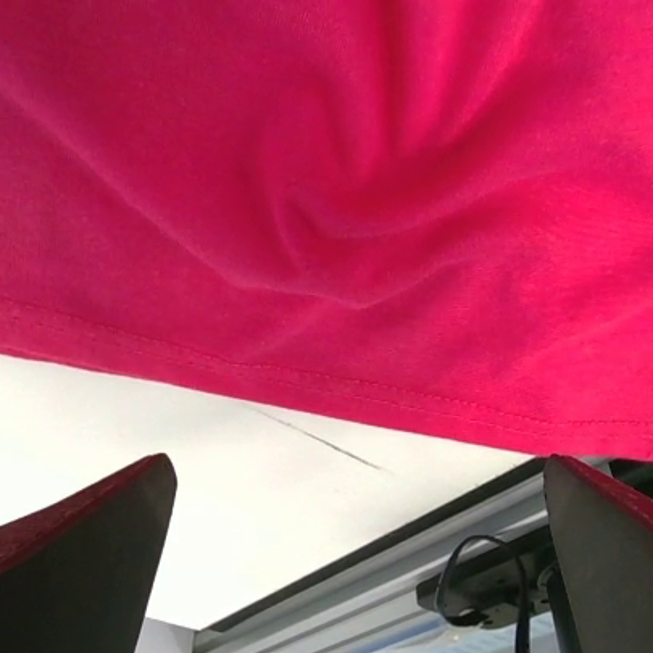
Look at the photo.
the cloth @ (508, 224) offset left or right of the gripper: 1.6 inches right
approach-axis distance from the gripper tips to the cloth: 2.3 inches
